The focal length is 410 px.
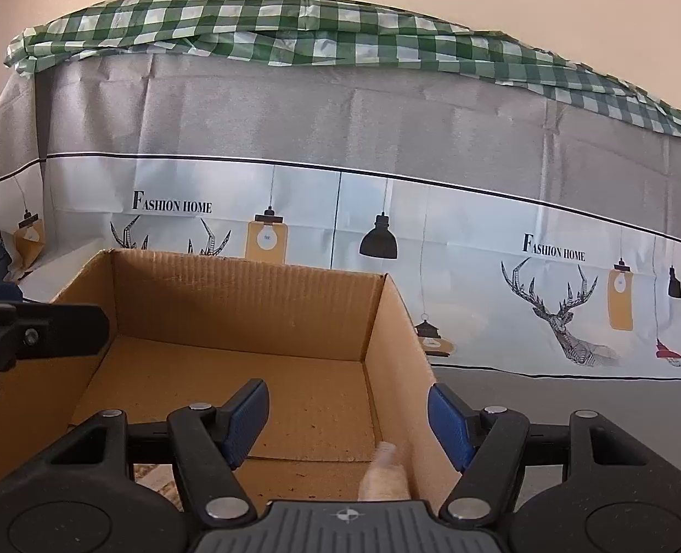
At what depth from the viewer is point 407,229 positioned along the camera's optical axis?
596mm

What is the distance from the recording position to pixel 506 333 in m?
0.561

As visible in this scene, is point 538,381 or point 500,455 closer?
point 500,455

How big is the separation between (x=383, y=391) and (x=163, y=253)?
228mm

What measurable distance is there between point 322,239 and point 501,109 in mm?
350

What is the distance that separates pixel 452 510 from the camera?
55 millimetres

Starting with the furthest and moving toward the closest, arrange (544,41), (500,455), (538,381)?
(544,41) → (538,381) → (500,455)

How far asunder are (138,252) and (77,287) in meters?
0.071

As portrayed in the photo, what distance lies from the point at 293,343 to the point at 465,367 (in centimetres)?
22.8

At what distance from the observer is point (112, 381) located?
1.057 feet

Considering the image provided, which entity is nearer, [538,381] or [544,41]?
[538,381]

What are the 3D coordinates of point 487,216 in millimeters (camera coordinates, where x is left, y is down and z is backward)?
(-225, -94, -599)

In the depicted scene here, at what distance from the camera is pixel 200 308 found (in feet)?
1.219

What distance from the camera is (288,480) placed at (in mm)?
268

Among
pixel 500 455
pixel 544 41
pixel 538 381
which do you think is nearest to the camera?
pixel 500 455

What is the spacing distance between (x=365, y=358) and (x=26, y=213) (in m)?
0.539

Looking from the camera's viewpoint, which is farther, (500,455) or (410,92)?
(410,92)

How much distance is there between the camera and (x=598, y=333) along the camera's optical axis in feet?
1.943

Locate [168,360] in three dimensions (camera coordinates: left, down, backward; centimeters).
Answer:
(16.7, 7.9, -36.6)

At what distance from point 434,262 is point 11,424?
0.559 metres

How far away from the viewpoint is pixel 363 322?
38.8cm

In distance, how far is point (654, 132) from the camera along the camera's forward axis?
60.3 cm

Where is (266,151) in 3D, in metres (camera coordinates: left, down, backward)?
(0.106, -0.181, -0.566)
